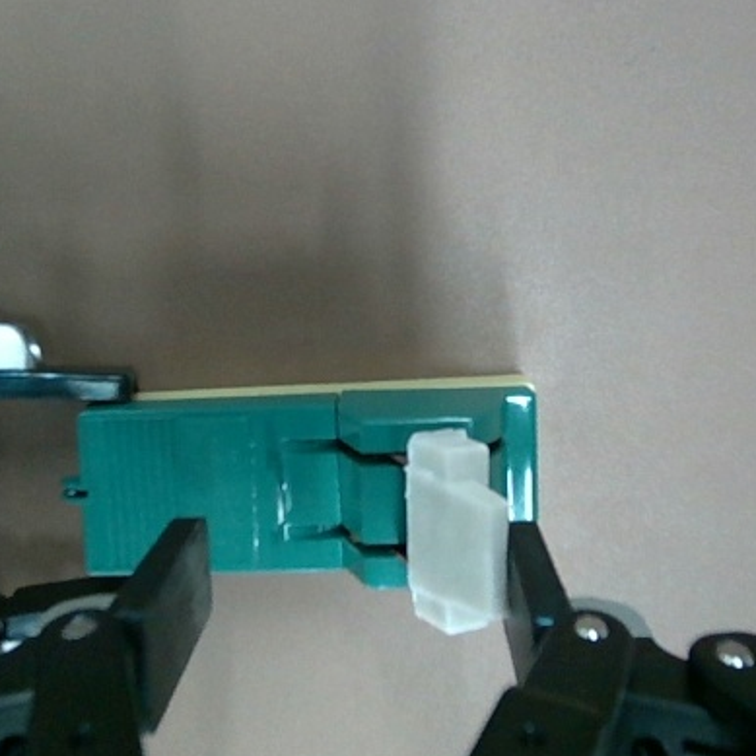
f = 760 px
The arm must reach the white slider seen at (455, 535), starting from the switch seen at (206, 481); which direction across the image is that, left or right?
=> right
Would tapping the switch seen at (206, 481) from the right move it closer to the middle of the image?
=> no
